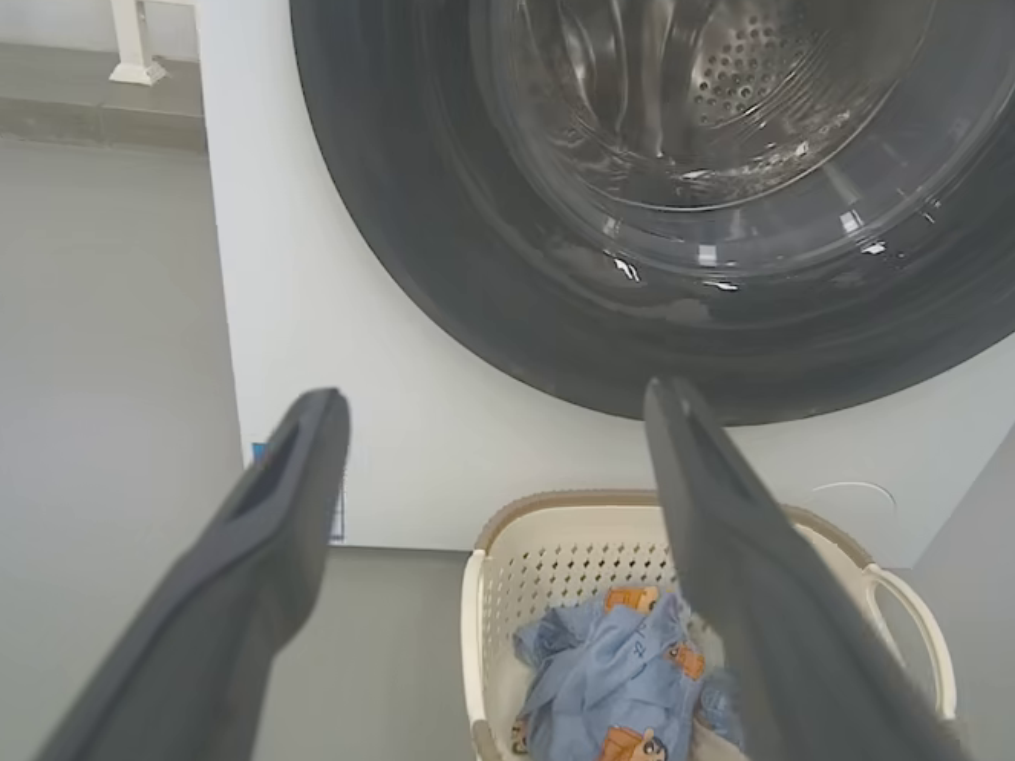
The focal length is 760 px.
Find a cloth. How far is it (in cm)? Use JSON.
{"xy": [603, 720], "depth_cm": 47.5}
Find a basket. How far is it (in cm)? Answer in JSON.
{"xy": [570, 544], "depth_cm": 55.8}
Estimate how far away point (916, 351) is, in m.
0.469
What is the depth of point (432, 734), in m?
0.521
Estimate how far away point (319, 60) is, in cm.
37.3
